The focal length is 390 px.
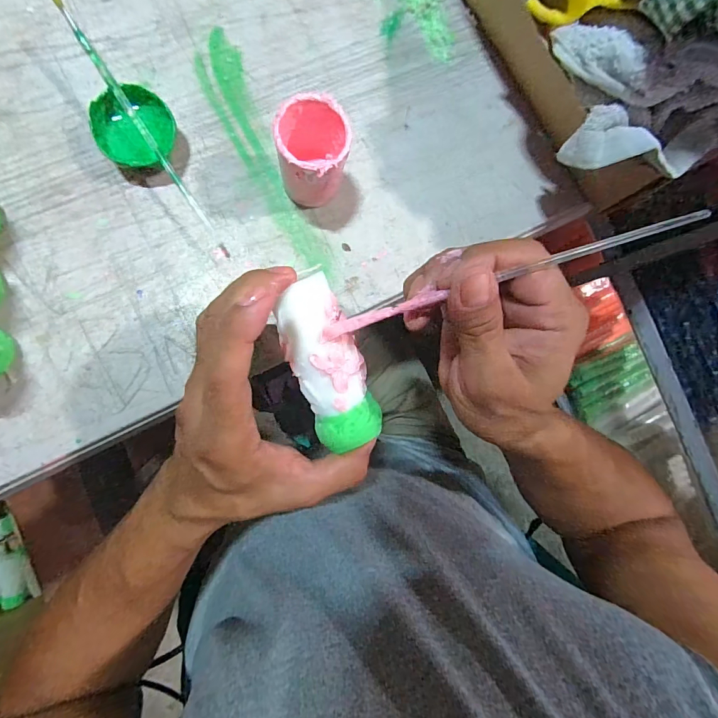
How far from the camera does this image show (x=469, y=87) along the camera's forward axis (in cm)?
33.7

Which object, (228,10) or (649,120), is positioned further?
(228,10)

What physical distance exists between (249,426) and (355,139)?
253 mm

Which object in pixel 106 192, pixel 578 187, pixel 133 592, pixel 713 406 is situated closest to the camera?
pixel 133 592

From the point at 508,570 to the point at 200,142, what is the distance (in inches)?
14.93

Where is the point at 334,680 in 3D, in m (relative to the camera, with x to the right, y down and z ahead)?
(-0.013, 0.164, 0.202)

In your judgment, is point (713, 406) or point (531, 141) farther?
point (713, 406)

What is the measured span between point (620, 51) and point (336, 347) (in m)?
0.254

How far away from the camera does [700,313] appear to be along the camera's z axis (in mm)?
615

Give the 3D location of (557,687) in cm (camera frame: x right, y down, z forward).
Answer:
(9.3, 15.5, 18.7)

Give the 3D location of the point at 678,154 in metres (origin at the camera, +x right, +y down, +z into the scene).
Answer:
(0.223, -0.143, 0.271)

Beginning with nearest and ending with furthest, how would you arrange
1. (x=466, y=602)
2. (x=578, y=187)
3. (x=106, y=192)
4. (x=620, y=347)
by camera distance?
(x=466, y=602)
(x=106, y=192)
(x=578, y=187)
(x=620, y=347)

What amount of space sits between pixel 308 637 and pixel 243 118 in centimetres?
36.4

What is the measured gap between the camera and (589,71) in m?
0.251

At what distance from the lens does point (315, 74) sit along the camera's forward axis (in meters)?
0.315

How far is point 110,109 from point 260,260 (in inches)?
5.60

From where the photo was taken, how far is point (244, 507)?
22.8 cm

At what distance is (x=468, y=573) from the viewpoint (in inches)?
9.79

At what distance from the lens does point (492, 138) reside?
33.8cm

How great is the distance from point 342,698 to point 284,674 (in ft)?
0.112

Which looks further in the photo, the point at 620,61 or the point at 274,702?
the point at 620,61

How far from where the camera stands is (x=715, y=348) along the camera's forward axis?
2.020 feet

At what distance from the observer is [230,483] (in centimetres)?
21.0
